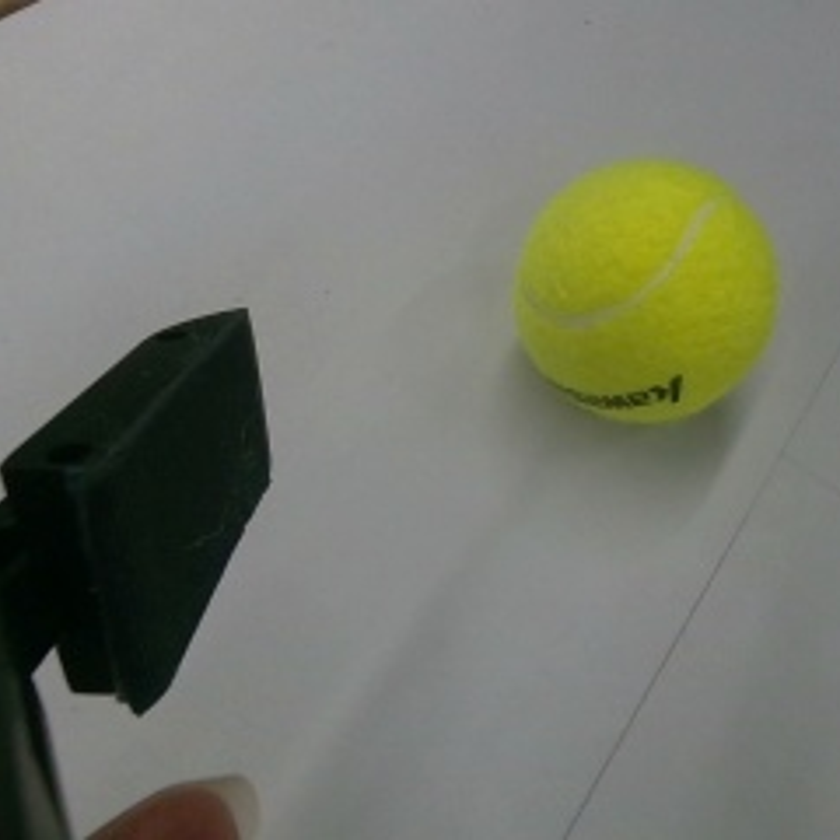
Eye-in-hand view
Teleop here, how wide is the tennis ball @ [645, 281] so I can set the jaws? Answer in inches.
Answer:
Looks like 2.4 inches.
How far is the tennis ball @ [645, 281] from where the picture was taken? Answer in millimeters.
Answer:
Depth: 168 millimeters.
